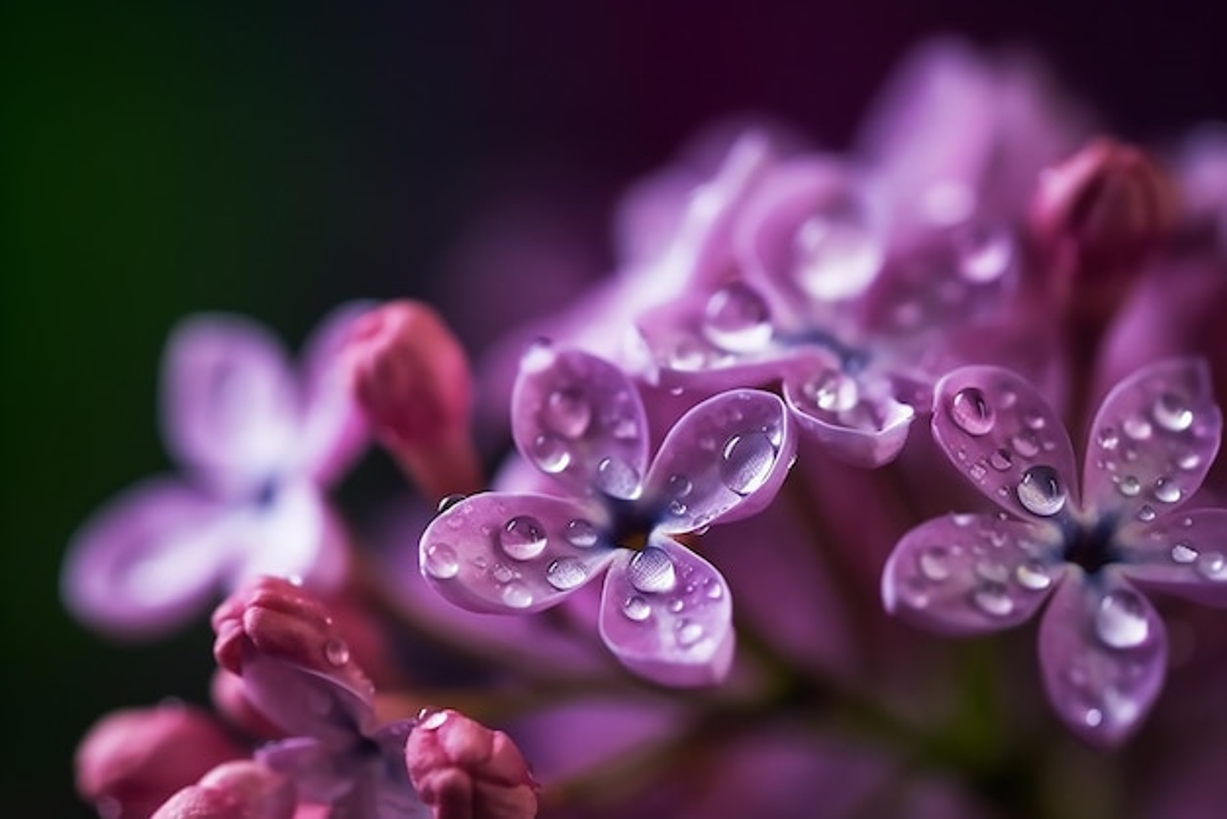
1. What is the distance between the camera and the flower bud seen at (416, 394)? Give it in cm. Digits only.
11.4
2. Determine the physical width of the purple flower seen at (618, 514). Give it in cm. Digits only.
1.3
